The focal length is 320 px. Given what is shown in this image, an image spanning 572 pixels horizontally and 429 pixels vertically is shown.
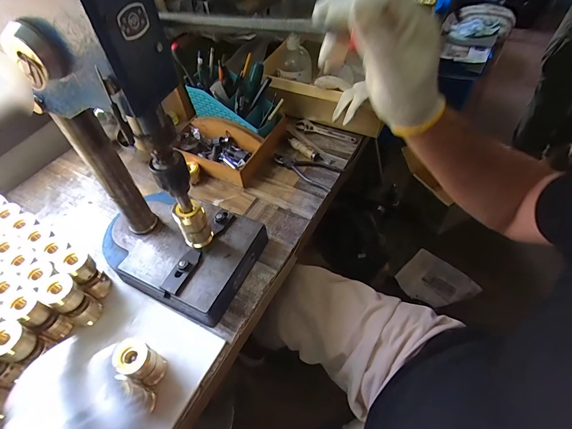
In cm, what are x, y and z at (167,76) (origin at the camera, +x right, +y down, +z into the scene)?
(-11.2, -13.0, 30.6)

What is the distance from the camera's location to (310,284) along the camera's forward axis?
2.196 feet

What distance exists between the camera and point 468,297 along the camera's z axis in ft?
3.994

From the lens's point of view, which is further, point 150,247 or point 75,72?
point 150,247

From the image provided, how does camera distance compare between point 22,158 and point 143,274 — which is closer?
point 143,274

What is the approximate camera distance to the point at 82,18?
22.2cm

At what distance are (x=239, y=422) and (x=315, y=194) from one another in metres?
0.809

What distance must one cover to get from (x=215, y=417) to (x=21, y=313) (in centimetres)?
78.7

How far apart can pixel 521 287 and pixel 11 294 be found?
147.2cm

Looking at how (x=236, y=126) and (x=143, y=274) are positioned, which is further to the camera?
(x=236, y=126)

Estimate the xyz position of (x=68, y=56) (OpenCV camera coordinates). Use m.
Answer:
(-0.176, -0.128, 0.261)

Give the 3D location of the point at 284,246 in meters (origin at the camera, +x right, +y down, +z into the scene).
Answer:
(-0.003, 0.057, 0.573)

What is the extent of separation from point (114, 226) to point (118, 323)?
16.2cm

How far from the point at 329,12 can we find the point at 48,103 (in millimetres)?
284

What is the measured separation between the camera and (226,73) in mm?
694

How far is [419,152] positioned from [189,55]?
1.547 feet

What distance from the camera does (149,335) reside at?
472mm

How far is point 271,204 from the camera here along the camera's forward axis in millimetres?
637

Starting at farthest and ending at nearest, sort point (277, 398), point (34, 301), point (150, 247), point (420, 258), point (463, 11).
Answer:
point (463, 11) → point (420, 258) → point (277, 398) → point (150, 247) → point (34, 301)

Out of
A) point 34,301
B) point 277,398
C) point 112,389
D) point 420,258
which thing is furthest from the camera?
point 420,258

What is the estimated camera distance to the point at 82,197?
0.664 m

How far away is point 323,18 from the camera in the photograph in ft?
0.924

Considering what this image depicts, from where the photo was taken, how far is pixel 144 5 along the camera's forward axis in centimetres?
25.2
